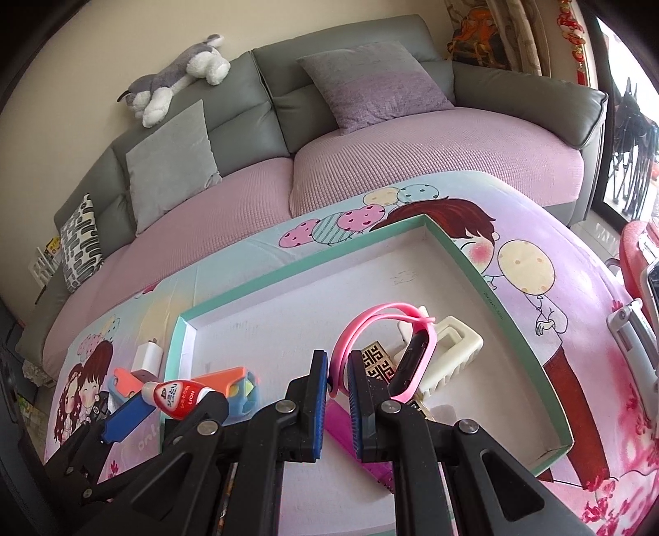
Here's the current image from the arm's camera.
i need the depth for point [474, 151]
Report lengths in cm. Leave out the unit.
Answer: 39.5
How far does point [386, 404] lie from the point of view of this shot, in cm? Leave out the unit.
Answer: 7.7
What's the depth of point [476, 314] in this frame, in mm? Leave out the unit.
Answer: 176
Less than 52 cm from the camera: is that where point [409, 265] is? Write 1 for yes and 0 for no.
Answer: 1
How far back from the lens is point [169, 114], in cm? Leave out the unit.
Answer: 67.4
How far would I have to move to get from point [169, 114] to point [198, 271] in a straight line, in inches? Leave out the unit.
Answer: 34.1
